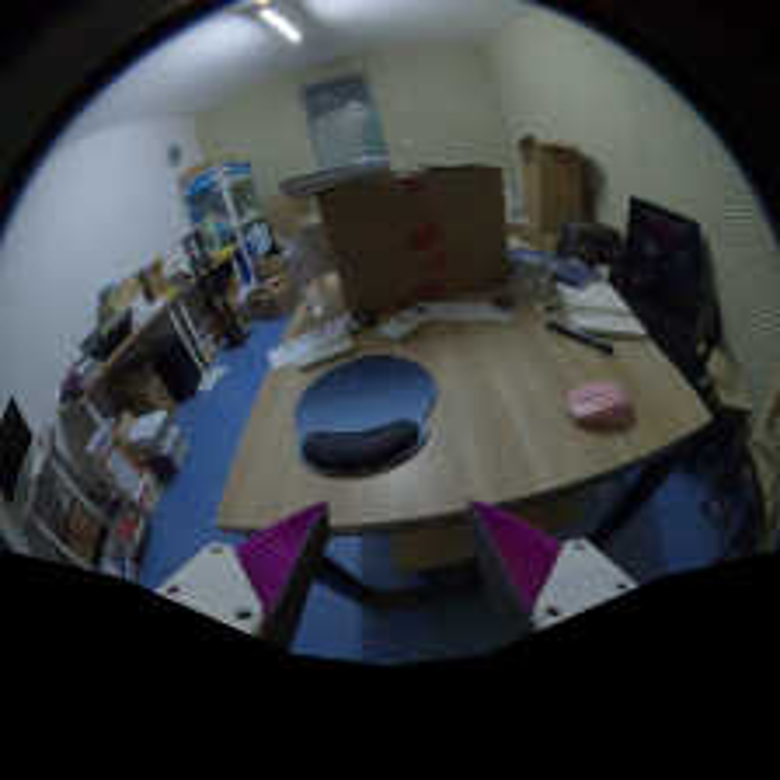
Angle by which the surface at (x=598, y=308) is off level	1°
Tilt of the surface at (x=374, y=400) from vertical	89°
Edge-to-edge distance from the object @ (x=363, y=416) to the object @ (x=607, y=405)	0.194 m
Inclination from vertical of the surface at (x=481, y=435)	90°
